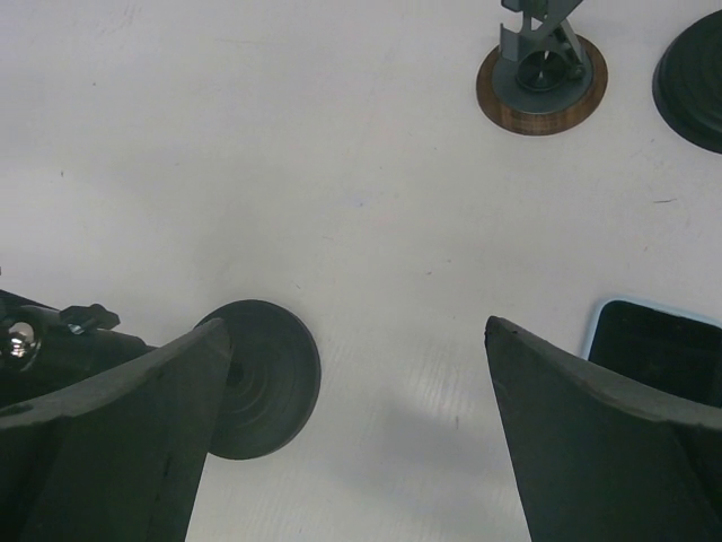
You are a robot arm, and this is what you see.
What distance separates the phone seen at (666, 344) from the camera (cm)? I'd say 25.4 cm.
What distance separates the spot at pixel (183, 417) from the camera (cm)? I'd say 11.1 cm.
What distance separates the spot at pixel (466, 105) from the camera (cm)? I'd say 34.6 cm.
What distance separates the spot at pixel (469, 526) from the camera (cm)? I'd say 25.9 cm.
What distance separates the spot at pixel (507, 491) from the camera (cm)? I'd say 25.9 cm.
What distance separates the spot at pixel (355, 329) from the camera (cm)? I'd say 31.4 cm.
